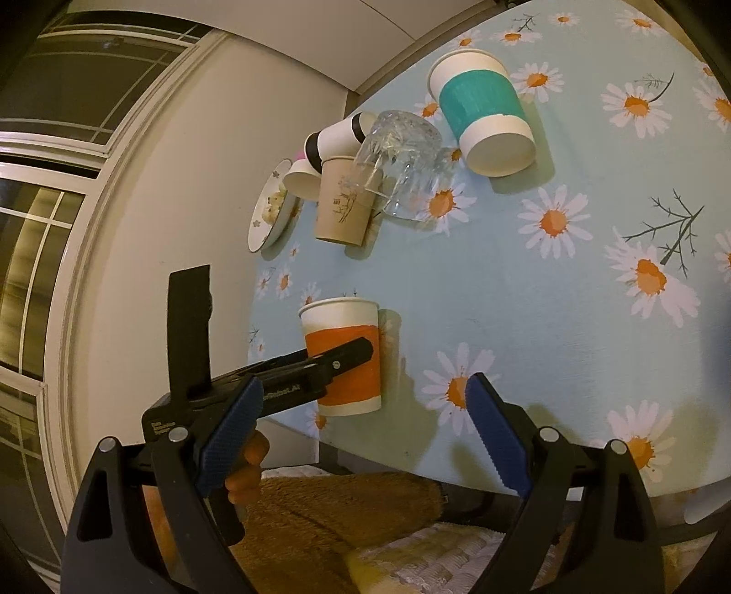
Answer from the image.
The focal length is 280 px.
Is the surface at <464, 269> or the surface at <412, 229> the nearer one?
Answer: surface at <464, 269>
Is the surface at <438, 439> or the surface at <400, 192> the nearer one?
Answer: surface at <438, 439>
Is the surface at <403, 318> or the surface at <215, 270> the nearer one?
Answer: surface at <403, 318>
